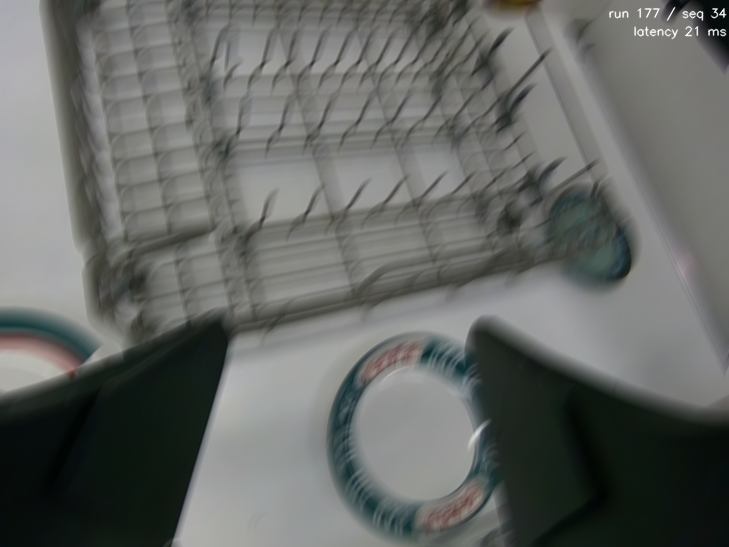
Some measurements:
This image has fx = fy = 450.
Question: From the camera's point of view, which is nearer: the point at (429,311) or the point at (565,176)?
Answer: the point at (429,311)

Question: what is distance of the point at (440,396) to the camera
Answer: ~50 centimetres

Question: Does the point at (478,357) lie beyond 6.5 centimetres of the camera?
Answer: yep

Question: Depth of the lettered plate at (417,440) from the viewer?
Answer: ~48 centimetres

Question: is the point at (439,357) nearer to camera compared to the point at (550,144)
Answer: yep

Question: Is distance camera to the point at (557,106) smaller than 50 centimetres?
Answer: nope

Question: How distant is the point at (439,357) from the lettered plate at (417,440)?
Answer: ~9 centimetres

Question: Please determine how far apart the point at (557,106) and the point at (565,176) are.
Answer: ~13 centimetres

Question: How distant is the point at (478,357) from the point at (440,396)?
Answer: ~38 centimetres

